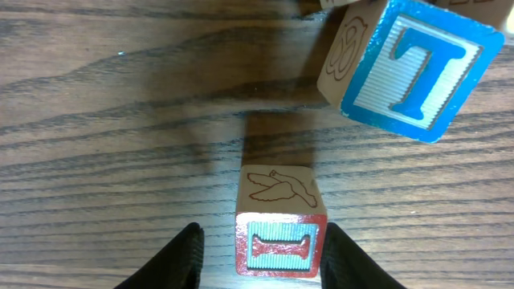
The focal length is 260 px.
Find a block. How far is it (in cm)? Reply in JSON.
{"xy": [281, 211], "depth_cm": 8.5}
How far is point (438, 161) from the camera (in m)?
0.11
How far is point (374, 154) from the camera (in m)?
0.11
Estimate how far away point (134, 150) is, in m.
0.11
